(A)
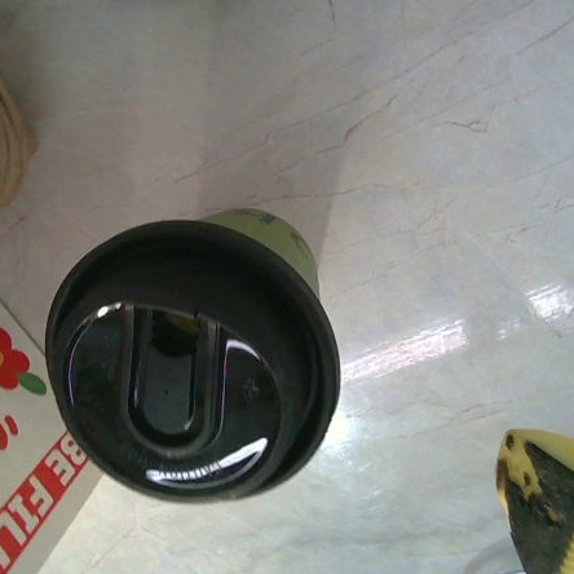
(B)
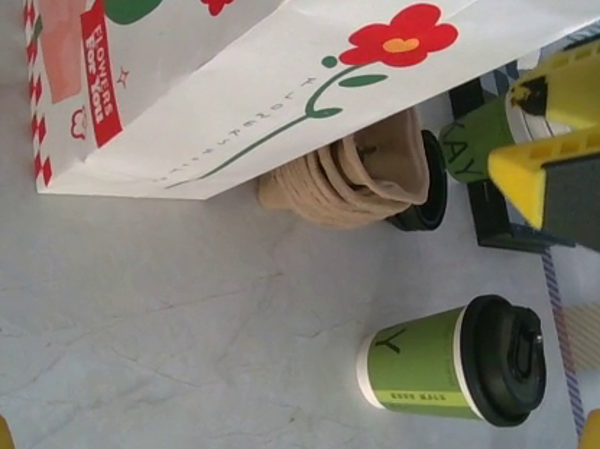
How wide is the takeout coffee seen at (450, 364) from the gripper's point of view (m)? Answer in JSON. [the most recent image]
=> {"answer_m": 0.077}
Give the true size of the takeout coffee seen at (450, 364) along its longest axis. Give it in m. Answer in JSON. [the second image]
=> {"answer_m": 0.129}
